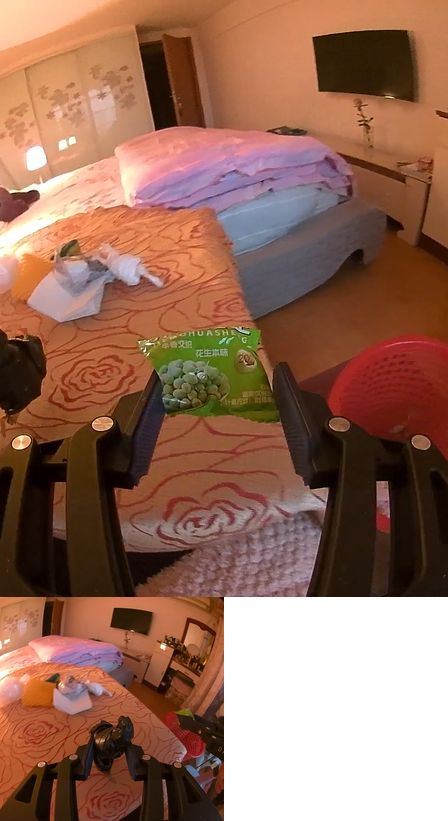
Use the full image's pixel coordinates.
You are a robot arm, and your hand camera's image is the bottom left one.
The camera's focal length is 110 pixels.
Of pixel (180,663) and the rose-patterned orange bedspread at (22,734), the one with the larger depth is pixel (180,663).
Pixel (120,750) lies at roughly 3.7 inches from the camera.
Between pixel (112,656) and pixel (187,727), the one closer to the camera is pixel (187,727).
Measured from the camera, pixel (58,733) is 6.6 inches away.
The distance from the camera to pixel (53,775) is 2.3 inches.
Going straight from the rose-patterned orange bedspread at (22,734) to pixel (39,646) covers 46.2 inches.
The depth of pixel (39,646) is 31.8 inches.
